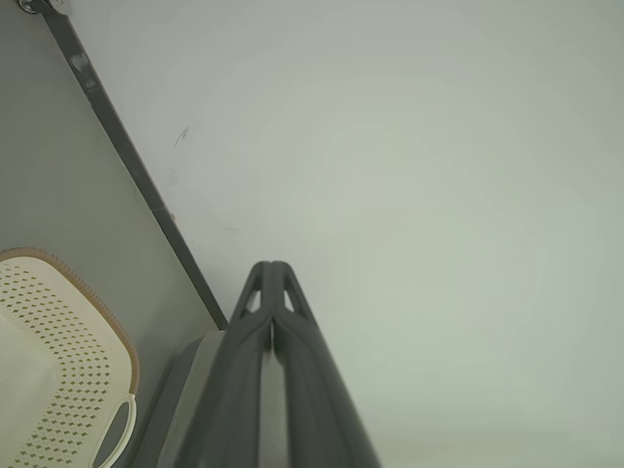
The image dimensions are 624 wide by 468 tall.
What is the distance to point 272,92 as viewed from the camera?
2.192ft

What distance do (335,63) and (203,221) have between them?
0.477 metres

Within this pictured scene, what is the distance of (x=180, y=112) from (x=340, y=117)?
0.352 meters

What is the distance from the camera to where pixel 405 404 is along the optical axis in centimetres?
110.6

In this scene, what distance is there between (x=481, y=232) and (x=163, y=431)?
85.7cm

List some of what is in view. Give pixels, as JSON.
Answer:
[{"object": "basket", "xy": [55, 338]}]

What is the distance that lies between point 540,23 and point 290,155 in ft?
1.622

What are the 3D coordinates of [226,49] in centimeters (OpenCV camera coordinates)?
(-17.2, -37.3, 62.8)

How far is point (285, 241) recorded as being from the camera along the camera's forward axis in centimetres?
82.6

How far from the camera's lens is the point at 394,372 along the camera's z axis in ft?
3.394

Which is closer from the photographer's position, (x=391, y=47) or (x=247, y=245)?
(x=391, y=47)

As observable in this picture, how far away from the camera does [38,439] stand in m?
0.401

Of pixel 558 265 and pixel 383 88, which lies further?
pixel 558 265

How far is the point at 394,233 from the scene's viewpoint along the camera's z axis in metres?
0.811

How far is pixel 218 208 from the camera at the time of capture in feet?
2.569

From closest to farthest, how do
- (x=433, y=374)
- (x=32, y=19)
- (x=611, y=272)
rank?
(x=32, y=19) < (x=611, y=272) < (x=433, y=374)

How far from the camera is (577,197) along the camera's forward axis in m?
0.693

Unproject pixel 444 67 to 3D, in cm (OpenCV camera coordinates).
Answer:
(23.9, -30.2, 59.9)
